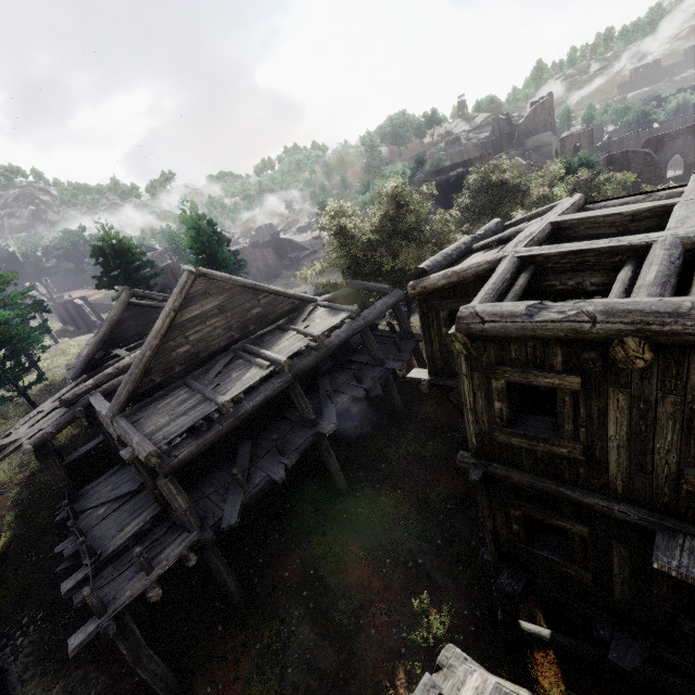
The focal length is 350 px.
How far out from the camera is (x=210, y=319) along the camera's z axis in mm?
12141

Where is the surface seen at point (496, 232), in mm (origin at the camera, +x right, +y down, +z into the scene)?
(4502, -3454, 10477)

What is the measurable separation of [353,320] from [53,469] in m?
12.4

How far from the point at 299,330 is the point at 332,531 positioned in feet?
23.6

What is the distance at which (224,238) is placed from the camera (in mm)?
30156

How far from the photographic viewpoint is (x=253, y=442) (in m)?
12.5

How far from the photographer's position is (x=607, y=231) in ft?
23.3

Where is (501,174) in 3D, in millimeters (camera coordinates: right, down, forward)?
(8747, -9860, 19781)

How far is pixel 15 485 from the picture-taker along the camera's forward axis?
17.4m

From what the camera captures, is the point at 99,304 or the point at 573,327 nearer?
the point at 573,327

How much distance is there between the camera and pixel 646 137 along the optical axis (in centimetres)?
7344

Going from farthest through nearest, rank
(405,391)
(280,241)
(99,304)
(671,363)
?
(280,241) > (99,304) > (405,391) > (671,363)

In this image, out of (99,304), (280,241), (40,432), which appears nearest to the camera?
(40,432)

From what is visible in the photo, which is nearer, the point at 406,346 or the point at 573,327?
the point at 573,327

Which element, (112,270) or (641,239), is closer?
(641,239)

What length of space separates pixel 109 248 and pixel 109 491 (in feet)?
88.9

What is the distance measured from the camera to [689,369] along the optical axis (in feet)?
12.3

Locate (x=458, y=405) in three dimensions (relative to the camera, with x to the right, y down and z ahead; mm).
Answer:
(2993, 1562, 9344)

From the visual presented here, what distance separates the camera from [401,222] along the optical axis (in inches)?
685

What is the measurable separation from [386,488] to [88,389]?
482 inches

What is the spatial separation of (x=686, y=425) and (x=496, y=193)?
20.1m

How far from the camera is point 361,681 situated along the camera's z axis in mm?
8688

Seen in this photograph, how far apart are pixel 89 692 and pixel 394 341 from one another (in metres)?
14.7
